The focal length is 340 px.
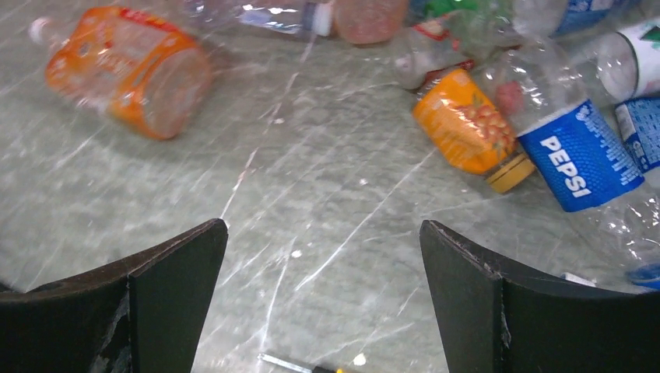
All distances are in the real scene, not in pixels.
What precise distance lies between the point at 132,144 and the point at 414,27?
1.033 ft

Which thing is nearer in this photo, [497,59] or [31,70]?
[497,59]

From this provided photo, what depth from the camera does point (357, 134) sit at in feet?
1.15

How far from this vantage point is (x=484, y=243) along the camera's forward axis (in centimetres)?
31.0

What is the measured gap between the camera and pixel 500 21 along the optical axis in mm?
330

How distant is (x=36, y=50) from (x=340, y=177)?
1.352 ft

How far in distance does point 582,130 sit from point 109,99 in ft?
1.33

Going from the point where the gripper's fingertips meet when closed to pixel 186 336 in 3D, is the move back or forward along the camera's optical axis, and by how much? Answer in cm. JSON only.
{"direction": "back", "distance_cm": 3.7}

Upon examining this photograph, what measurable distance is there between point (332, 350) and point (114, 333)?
244 millimetres

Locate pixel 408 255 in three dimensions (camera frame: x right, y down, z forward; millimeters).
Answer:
(66, 65, 310)

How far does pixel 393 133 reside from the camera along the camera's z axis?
0.35 m

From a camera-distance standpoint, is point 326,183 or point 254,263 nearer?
point 254,263

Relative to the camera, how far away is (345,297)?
0.30 metres

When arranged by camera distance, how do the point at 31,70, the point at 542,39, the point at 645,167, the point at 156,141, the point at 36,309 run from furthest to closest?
the point at 31,70, the point at 156,141, the point at 645,167, the point at 542,39, the point at 36,309

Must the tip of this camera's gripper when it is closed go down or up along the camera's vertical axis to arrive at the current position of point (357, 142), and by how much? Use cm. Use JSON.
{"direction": "up", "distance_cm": 6.2}

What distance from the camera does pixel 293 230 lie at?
0.32 metres

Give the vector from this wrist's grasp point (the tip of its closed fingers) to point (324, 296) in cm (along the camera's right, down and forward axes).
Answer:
(-0.5, 8.2, 15.4)

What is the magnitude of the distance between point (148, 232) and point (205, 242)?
0.807 feet

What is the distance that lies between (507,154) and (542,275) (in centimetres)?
22.7

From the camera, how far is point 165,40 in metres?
0.32

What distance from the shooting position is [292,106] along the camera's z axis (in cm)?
36.6

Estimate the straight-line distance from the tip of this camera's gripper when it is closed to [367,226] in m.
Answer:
0.18

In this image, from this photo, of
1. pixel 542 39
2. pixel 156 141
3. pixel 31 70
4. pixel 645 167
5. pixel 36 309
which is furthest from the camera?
pixel 31 70

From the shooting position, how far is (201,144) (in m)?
0.36

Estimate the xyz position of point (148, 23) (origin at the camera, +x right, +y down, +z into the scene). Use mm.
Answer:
(-194, -167, 345)

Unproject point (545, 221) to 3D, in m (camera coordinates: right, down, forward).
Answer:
(0.196, 0.034, 0.313)

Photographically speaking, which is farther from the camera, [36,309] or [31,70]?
[31,70]
